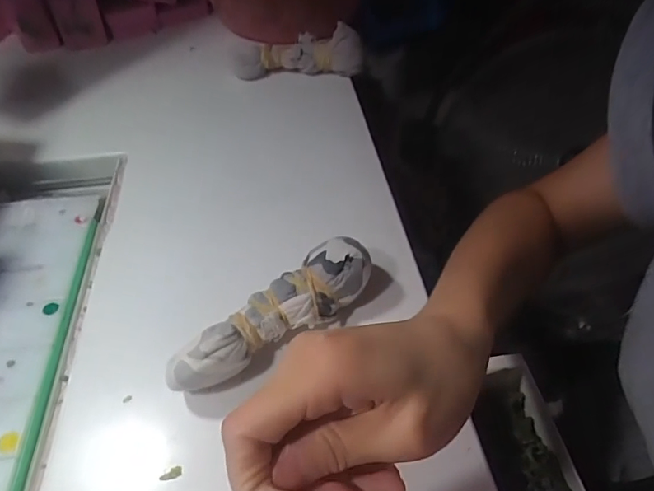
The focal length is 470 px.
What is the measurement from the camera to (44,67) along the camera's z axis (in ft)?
2.025

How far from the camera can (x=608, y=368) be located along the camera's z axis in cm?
40.4

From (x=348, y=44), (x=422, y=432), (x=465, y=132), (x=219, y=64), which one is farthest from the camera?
(x=465, y=132)

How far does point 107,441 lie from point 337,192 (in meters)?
0.542

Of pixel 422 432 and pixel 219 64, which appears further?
pixel 219 64

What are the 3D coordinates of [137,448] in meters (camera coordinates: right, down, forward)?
(-0.311, 0.334, 0.772)

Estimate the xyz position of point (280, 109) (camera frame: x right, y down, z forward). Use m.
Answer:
(-0.062, -0.179, 0.622)

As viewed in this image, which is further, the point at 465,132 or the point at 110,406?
the point at 465,132

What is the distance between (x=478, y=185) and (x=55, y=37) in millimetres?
817

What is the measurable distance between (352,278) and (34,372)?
21.9 cm

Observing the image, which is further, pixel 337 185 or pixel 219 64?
pixel 337 185

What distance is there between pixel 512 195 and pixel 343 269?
0.140 meters

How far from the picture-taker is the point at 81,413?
74.2cm

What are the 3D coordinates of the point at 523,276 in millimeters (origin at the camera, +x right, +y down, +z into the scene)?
(117, 18, 280)

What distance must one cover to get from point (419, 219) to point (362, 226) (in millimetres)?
224

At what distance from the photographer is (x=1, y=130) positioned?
52.8cm

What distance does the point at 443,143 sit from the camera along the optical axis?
39.93 inches

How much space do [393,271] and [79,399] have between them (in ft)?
2.069

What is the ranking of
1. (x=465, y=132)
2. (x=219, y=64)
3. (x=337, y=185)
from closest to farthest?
(x=219, y=64) → (x=337, y=185) → (x=465, y=132)

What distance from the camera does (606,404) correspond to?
40.4 cm

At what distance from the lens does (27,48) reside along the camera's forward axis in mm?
661

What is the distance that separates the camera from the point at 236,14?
590mm

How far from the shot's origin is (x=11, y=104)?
640mm
